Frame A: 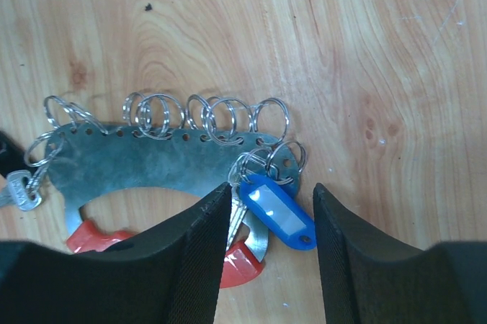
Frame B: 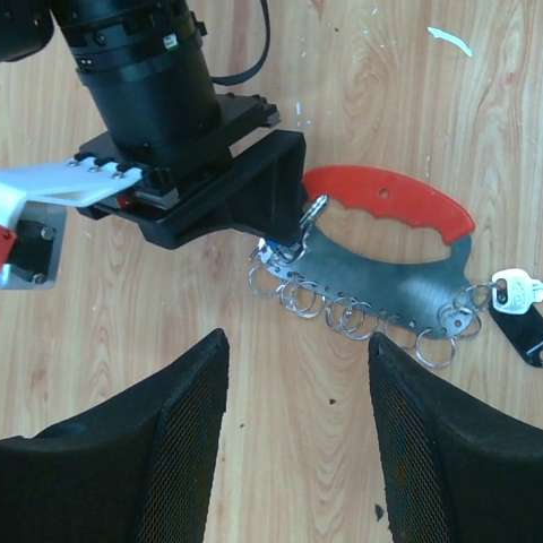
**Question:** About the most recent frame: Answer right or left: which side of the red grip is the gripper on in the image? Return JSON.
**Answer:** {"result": "left"}

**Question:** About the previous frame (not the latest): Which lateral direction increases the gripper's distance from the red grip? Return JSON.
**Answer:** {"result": "right"}

